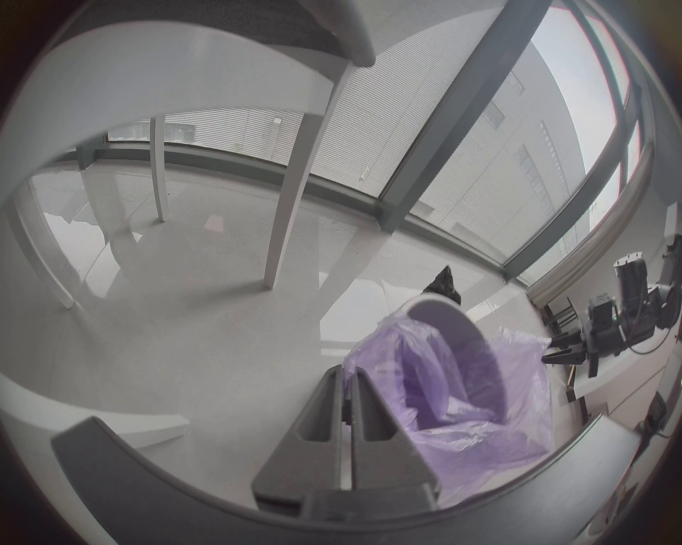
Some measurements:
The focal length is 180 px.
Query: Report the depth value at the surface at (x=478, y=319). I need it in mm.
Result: 733mm
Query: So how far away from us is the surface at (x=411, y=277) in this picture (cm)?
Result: 68.1cm
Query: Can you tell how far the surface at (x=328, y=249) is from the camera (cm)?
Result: 57.3cm
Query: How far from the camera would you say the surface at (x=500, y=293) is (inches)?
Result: 42.6in
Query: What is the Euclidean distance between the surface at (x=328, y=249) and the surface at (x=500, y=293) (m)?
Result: 1.316m
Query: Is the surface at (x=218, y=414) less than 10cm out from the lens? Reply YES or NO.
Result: NO
